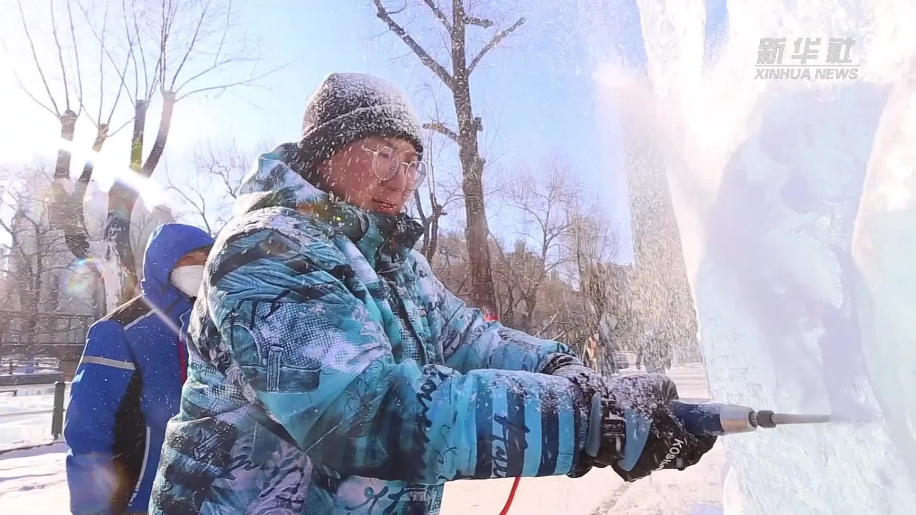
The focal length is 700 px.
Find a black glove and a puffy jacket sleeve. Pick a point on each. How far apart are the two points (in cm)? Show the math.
Black glove: at (615, 424), depth: about 85.8 cm
Puffy jacket sleeve: at (364, 383), depth: about 84.1 cm
Gap across the image: about 31.1 cm
Depth gap = 85.8 - 84.1 = 1.7 cm
Total distance = sqrt(gap across the image^2 + depth gap^2) = sqrt(31.1^2 + 1.7^2) = 31.1 cm
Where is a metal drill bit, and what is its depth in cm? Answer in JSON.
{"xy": [799, 419], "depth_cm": 94.3}
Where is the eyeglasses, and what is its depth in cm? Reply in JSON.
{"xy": [393, 165], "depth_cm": 125.7}
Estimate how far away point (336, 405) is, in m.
0.84
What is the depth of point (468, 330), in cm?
132.8
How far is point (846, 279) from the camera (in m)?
1.31
